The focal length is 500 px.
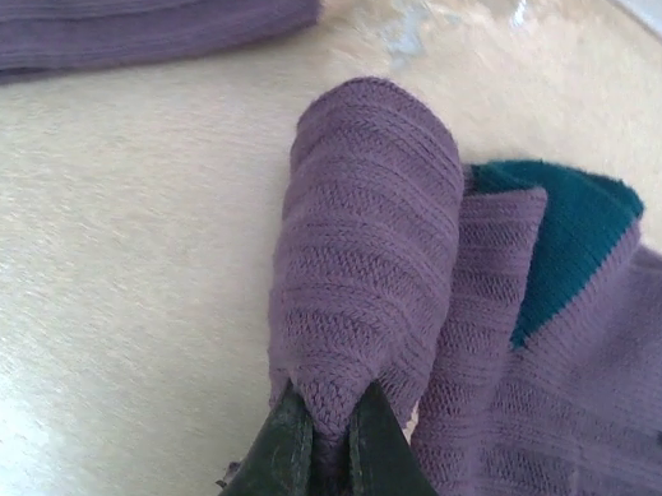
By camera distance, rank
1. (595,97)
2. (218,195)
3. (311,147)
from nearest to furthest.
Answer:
(311,147) < (218,195) < (595,97)

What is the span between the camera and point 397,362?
8.7 centimetres

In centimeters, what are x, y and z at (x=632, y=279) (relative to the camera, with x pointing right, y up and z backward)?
(8.2, -0.9, -13.7)

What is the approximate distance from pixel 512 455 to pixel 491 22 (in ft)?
0.410

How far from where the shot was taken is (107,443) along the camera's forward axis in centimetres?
10.7

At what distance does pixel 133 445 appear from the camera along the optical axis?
0.108 metres

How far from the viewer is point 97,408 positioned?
0.355 ft

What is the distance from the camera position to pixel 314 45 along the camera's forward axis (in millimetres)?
138

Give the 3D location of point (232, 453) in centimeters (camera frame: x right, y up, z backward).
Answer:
(-2.2, -4.6, -11.3)

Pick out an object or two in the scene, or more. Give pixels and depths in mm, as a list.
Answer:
- half-rolled sock (365, 274): 86 mm

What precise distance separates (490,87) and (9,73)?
0.128 meters

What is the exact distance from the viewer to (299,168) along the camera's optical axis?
0.101 meters

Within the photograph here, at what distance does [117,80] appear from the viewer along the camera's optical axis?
0.123 m

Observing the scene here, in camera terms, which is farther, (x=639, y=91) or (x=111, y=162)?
(x=639, y=91)

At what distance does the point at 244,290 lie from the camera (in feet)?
0.396

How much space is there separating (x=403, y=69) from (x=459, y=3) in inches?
1.28

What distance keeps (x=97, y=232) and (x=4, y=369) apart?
34mm

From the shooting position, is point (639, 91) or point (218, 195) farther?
point (639, 91)
